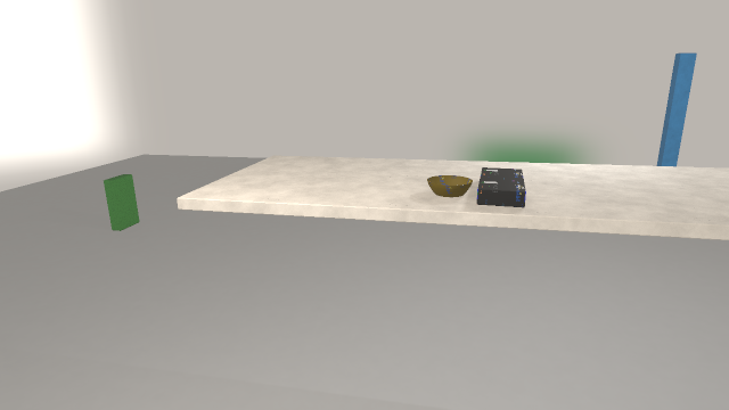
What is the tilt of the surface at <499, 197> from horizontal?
roughly 90 deg
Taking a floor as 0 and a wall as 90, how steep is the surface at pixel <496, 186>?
roughly 2 deg
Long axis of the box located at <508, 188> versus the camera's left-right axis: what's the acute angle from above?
roughly 74 deg
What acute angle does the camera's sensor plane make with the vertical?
roughly 16 deg
